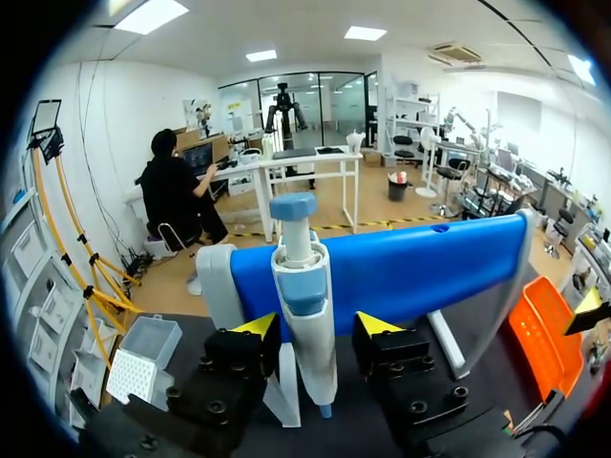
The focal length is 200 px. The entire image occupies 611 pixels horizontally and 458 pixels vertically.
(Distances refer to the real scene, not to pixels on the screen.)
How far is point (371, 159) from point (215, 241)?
10.611 feet

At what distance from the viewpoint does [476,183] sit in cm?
194.6

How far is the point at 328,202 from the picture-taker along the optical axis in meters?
2.494

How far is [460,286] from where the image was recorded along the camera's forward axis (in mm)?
128

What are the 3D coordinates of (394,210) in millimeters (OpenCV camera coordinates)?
(944, -341, 2265)

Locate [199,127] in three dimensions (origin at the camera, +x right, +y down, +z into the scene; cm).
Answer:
(-244.5, -235.7, 327.8)

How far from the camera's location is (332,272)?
11.2cm

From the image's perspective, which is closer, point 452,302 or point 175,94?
point 452,302

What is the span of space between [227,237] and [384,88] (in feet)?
13.863

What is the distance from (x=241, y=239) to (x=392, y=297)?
78.82 inches

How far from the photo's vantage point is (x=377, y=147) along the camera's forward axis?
14.422 feet

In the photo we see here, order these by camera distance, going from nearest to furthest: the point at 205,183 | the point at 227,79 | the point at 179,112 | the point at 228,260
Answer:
1. the point at 228,260
2. the point at 205,183
3. the point at 179,112
4. the point at 227,79

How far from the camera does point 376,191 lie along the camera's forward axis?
107.47 inches

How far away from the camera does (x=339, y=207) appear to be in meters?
2.368

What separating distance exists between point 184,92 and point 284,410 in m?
4.549

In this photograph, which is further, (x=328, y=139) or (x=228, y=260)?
(x=328, y=139)

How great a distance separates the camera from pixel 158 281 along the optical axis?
4.982 ft
